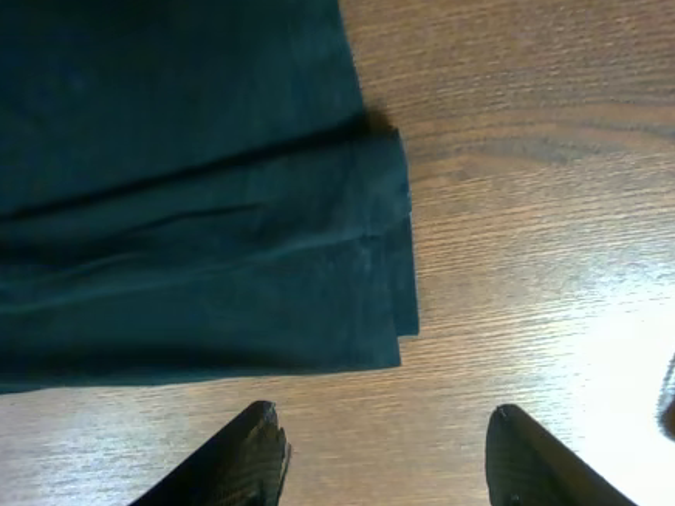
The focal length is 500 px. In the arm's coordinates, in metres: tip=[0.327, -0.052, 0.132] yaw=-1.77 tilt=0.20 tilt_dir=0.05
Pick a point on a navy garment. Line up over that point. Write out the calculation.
Navy garment: pixel (150, 201)
Where the gripper would land: (400, 251)
Gap right in the picture ≈ -0.117 m
Gap up in the picture ≈ 0.021 m
Picture right, in the arm's axes = (cos(yaw), sin(yaw)) = (cos(-1.77), sin(-1.77)) = (-0.198, -0.980)
Picture up, in the arm's axes = (-sin(yaw), cos(yaw)) = (0.980, -0.198)
Move = gap right × picture right + gap up × picture up = -0.117 × (-0.198, -0.980) + 0.021 × (0.980, -0.198) = (0.044, 0.111) m
Target = tip + move = (0.327, -0.052) + (0.044, 0.111) = (0.371, 0.059) m
Length of the move = √(0.044² + 0.111²) = 0.119 m
Lined up to begin with (within 0.02 m)? 0.119 ≥ 0.02, so no
